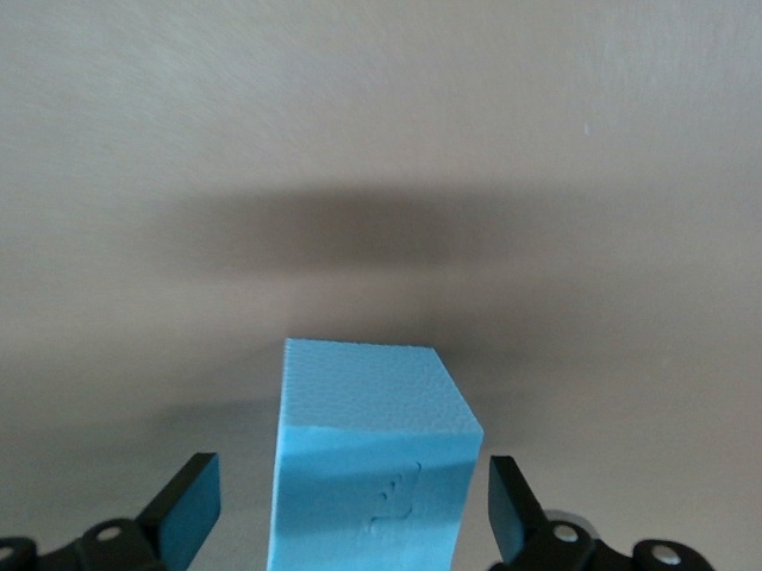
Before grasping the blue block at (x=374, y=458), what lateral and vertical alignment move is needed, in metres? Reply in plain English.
Move the gripper 0.008 meters right and 0.018 meters up.
